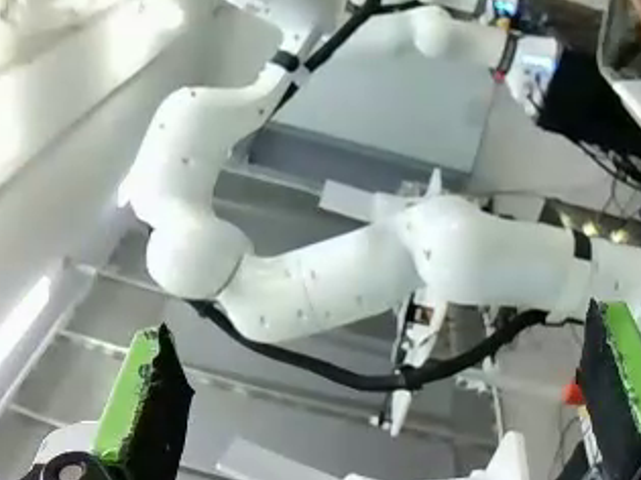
- point <448, 411> compared to point <613, 450>, nearer: point <613, 450>
- point <635, 405> depth from viewpoint: 0.1 metres
- range to point <133, 21>: 3.5 metres
- depth to point <76, 108>: 3.2 metres
- point <304, 316> camera range: 0.9 metres
- point <43, 397> depth value: 3.2 metres
